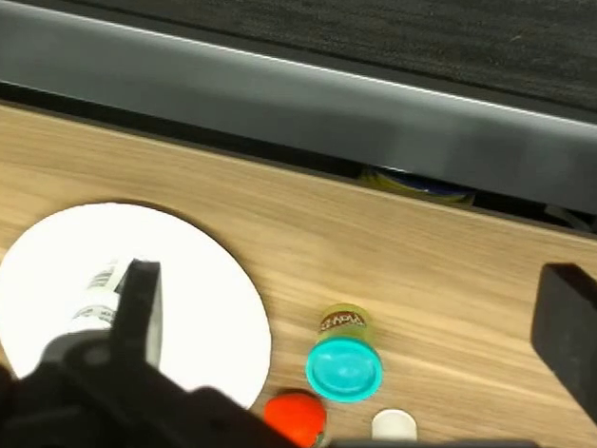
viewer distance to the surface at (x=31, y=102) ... 132 cm.
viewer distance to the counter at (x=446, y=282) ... 51 cm.
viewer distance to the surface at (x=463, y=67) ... 151 cm.
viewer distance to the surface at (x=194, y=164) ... 48 cm.
